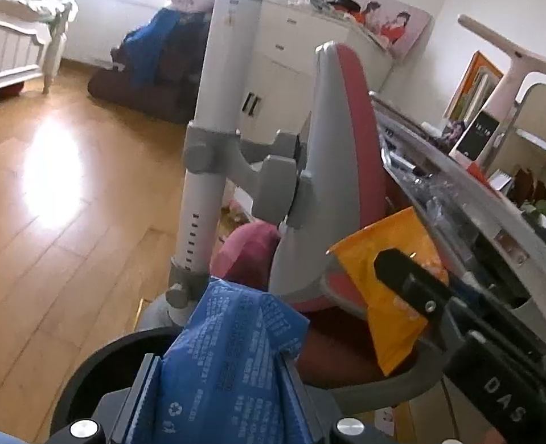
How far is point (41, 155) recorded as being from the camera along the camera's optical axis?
1.31m

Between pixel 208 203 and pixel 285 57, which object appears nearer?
pixel 208 203

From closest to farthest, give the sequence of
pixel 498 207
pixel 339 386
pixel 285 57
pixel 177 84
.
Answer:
pixel 498 207
pixel 339 386
pixel 285 57
pixel 177 84

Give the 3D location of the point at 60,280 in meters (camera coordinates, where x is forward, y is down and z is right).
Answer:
(0.842, 0.148, -0.591)

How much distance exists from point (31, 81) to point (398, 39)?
2594mm

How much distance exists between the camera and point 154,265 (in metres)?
1.08

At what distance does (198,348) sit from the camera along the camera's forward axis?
0.323 feet

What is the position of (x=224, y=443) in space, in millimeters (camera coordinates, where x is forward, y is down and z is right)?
(80, 59, -12)

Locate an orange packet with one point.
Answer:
[388, 312]

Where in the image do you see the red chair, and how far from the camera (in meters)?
(340,164), 0.412 meters

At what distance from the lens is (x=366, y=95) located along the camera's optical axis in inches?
15.47

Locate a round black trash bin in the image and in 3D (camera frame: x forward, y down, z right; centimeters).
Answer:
(89,381), at (26.2, 14.1, -16.4)

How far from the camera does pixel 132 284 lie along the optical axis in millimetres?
969

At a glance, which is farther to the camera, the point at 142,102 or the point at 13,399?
the point at 142,102

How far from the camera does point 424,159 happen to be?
470 mm

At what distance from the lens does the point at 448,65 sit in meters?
1.65

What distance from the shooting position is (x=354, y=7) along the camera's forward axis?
2.00 m

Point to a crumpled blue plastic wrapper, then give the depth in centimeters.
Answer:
[232, 392], 9.0 centimeters

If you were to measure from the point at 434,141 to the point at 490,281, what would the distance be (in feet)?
2.48

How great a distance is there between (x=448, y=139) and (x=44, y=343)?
1.23m

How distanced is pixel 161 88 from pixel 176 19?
51.2 cm
